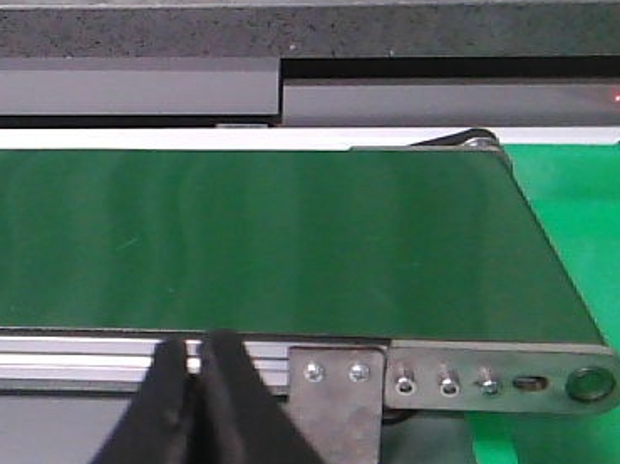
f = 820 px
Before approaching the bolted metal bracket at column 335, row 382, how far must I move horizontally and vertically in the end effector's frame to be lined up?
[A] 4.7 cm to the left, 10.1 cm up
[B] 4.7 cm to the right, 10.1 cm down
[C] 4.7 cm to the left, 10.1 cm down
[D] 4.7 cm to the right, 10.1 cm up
[B] 4.7 cm to the right, 10.1 cm down
